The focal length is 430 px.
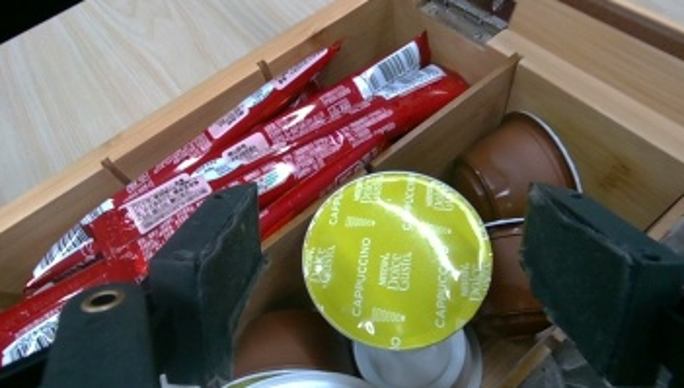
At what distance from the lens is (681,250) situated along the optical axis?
0.400 ft

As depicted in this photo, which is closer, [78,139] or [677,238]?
[677,238]

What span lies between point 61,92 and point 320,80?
223mm

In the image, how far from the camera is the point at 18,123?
0.292m

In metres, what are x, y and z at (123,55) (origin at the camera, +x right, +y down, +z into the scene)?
(-0.160, -0.102, 0.311)

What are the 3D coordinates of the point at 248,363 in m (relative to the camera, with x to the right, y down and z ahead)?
(-0.028, 0.052, 0.132)

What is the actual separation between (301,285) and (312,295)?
0.109 feet

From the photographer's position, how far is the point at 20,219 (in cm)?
15.1

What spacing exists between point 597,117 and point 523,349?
0.290ft

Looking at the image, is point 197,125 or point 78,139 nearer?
point 197,125

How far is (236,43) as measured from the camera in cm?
29.7

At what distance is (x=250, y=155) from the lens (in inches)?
5.84

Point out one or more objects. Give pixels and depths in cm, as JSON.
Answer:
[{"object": "yellow-lidded cappuccino capsule", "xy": [396, 258], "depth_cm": 11.8}]

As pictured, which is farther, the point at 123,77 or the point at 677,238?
the point at 123,77

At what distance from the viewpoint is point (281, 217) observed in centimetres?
13.2

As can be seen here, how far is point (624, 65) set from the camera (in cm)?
13.3

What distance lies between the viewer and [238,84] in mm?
167

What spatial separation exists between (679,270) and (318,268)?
8.3 cm
